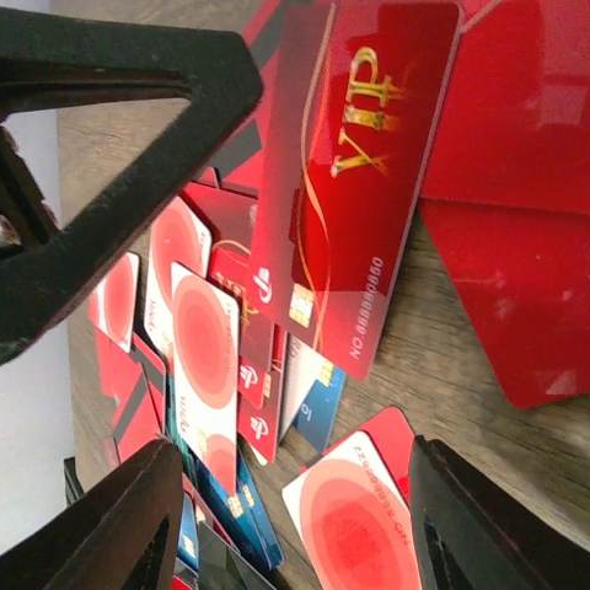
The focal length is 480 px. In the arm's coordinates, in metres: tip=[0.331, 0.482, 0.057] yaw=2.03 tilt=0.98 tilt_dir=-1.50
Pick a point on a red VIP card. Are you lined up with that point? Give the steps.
Red VIP card: pixel (365, 66)
Going straight down, the gripper lands at: (417, 427)
Error right in the image ≈ -0.012 m
Error up in the image ≈ 0.085 m
Image right, in the arm's axes = (cos(yaw), sin(yaw)) = (cos(2.03), sin(2.03)) = (-0.443, 0.896)
Image up, in the arm's axes = (-sin(yaw), cos(yaw)) = (-0.896, -0.443)
Move = error right · image right + error up · image up = -0.012 · (-0.443, 0.896) + 0.085 · (-0.896, -0.443) = (-0.071, -0.048) m
Target = tip + move = (0.331, 0.482) + (-0.071, -0.048) = (0.260, 0.434) m
Distance to move = √((-0.071)² + (-0.048)²) = 0.086 m
Lined up (within 0.02 m)? 0.086 ≥ 0.02, so no
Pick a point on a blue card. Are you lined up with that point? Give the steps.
Blue card: pixel (316, 417)
Going straight down, the gripper lands at: (417, 427)
Error right in the image ≈ -0.038 m
Error up in the image ≈ -0.009 m, after correcting for the viewing angle (in raw pixels, the point is above the landing spot)
Image right, in the arm's axes = (cos(yaw), sin(yaw)) = (cos(2.03), sin(2.03)) = (-0.443, 0.896)
Image up, in the arm's axes = (-sin(yaw), cos(yaw)) = (-0.896, -0.443)
Move = error right · image right + error up · image up = -0.038 · (-0.443, 0.896) + (-0.009) · (-0.896, -0.443) = (0.025, -0.030) m
Target = tip + move = (0.331, 0.482) + (0.025, -0.030) = (0.356, 0.452) m
Distance to move = √(0.025² + (-0.030)²) = 0.039 m
Lined up (within 0.02 m)? 0.039 ≥ 0.02, so no
